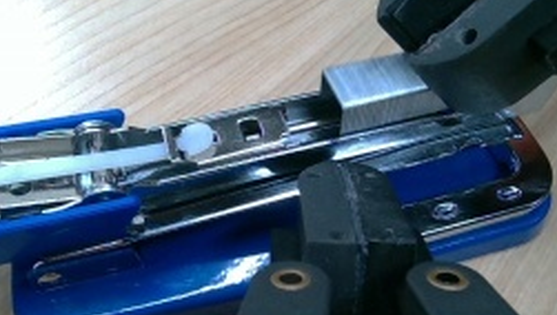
the point at (493,16) depth estimate = 84 millimetres.
viewer distance to the point at (287,249) = 76 millimetres.
real distance the point at (269,127) to the point at (234,220) = 21 millimetres.
camera-to-point at (331,43) distance = 173 millimetres.
the point at (493,16) / the point at (331,43) distance = 92 millimetres.
viewer distance to the point at (234,220) = 103 millimetres.
range the point at (449,207) to the point at (433,3) = 47 millimetres.
